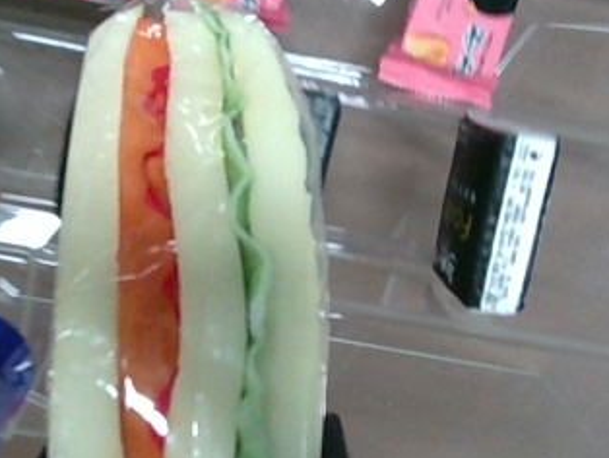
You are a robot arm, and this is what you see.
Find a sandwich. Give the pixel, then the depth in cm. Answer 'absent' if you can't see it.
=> column 189, row 346, 13.3 cm
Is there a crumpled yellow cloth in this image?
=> no
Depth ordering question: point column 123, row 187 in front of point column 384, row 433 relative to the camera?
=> yes
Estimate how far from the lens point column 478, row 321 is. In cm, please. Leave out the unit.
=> 31.0
